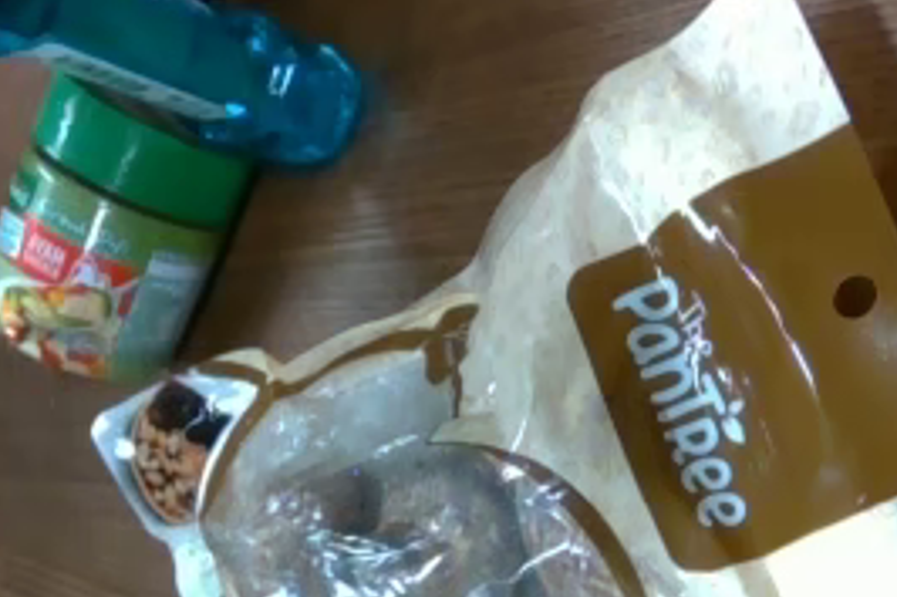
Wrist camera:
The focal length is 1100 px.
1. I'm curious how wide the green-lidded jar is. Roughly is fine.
To fit around the green-lidded jar, the fingers should spread 63 millimeters.
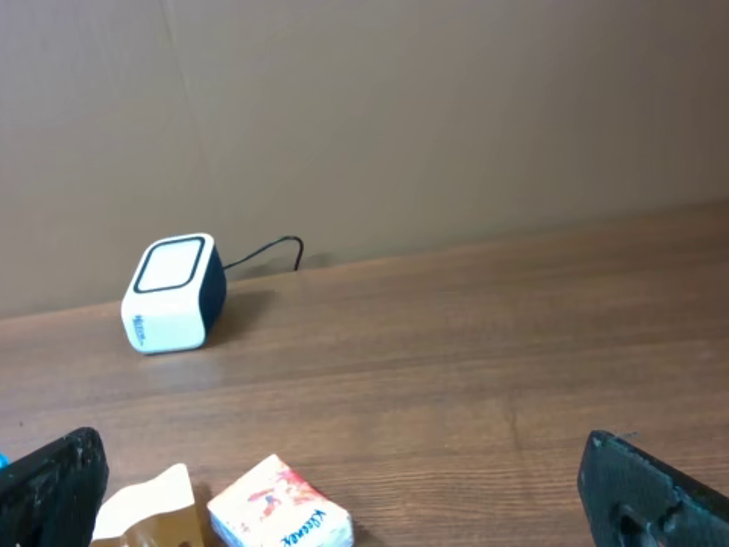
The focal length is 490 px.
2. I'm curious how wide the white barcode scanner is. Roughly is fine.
To fit around the white barcode scanner, the fingers should spread 110 millimeters.
